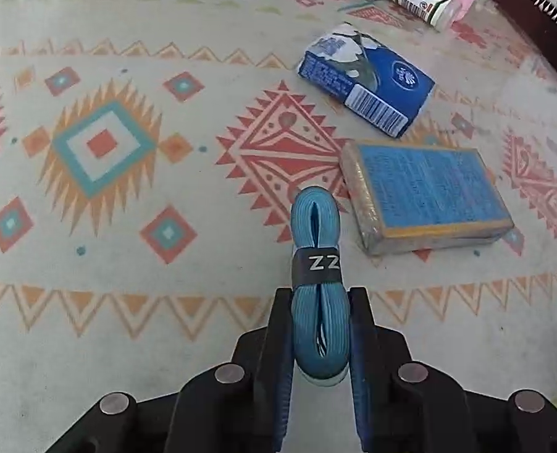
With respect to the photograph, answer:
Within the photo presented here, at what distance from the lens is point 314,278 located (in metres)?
0.11

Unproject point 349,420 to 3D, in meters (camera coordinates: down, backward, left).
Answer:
(0.072, -0.126, -0.024)

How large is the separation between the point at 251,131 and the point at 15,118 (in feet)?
0.42

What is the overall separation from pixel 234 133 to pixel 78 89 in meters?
0.09

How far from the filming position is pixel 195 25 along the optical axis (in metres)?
0.22

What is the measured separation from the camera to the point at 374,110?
19.9 centimetres

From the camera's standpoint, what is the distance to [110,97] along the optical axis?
0.18m

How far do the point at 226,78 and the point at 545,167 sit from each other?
24.5 centimetres

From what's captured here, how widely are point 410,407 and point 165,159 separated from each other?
141 mm

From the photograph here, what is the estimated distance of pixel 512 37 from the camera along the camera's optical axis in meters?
0.39

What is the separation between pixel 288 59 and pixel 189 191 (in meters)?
0.12

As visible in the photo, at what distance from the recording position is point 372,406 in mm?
72

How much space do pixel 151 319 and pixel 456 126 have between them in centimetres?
22.1

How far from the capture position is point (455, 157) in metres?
0.19

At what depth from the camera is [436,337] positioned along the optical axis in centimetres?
15.0

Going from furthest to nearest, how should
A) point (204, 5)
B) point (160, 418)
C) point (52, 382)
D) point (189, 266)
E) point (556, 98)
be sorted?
point (556, 98) > point (204, 5) > point (189, 266) > point (52, 382) > point (160, 418)

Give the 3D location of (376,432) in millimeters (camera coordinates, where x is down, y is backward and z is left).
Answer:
(42, -66, -18)

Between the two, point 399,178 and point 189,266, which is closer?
point 189,266

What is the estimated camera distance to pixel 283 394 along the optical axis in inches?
3.19

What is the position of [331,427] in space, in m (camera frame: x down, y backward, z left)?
(0.073, -0.123, -0.017)

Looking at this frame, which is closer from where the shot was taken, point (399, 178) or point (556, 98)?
point (399, 178)

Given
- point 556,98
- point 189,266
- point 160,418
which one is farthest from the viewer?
point 556,98

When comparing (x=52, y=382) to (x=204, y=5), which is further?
(x=204, y=5)
